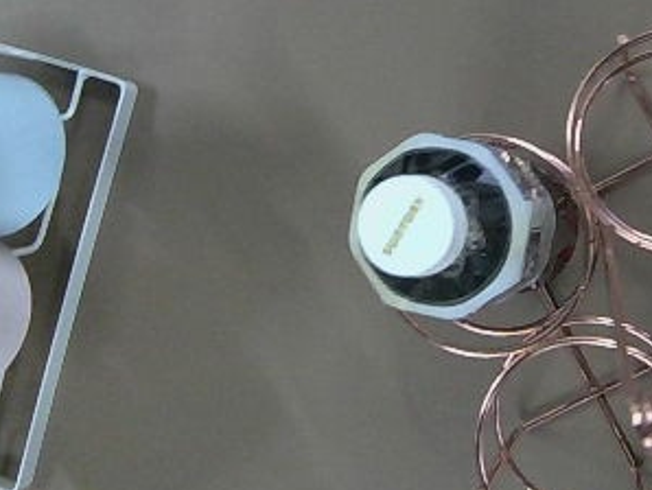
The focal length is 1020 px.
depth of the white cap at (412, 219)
0.343 m.

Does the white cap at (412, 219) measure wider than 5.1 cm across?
No.

